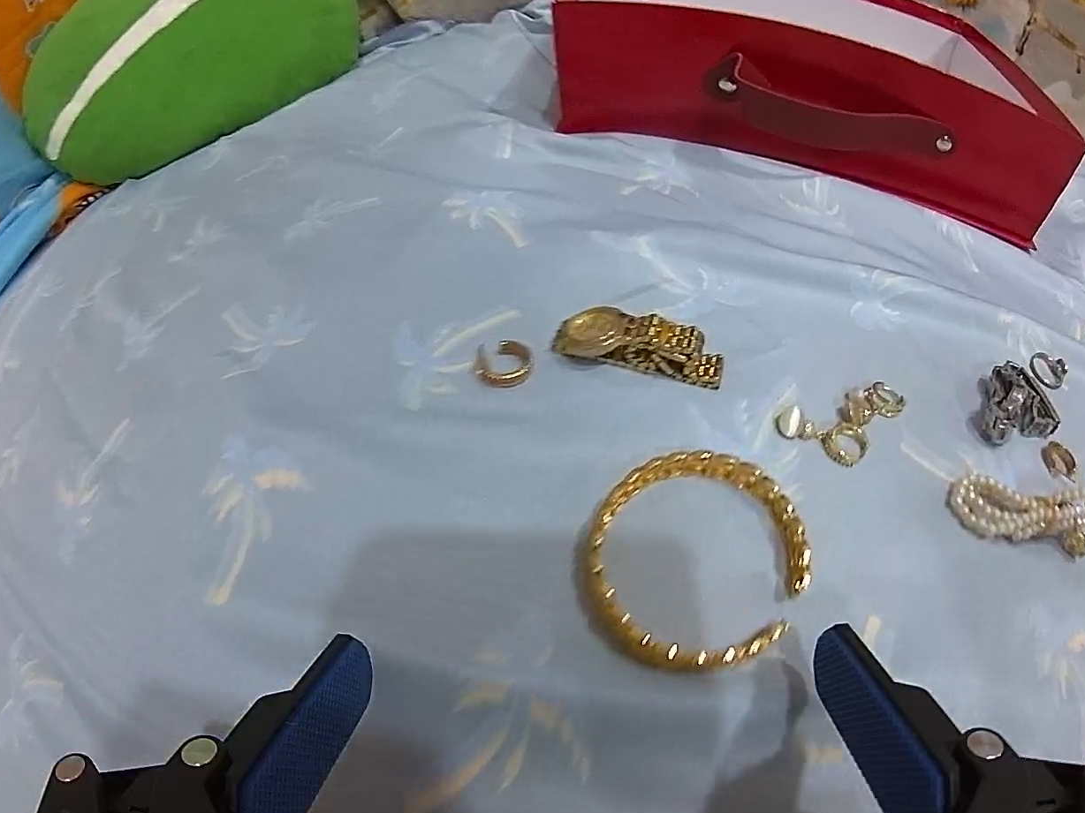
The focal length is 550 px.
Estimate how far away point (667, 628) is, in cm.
12.6
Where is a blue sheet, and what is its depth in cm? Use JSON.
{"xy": [235, 520], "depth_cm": 13.7}
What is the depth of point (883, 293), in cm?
19.6
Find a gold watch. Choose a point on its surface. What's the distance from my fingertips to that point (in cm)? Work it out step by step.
Where the fingertips would meet: pixel (586, 615), depth ≈ 13.1 cm
Gold watch: pixel (637, 348), depth ≈ 16.7 cm
Ahead = object depth − fingertip depth = 16.7 − 13.1 = 3.6 cm
Right of the fingertips ≈ 1.6 cm
Down from the fingertips ≈ -7.4 cm
Distance = √(ahead² + right² + down²) = √(3.6² + 1.6² + (-7.4)²) = 8.4 cm
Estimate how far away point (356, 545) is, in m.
0.136
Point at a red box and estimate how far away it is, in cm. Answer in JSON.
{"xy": [809, 131], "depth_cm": 21.8}
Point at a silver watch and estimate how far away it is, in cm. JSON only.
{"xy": [1012, 414], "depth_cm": 15.0}
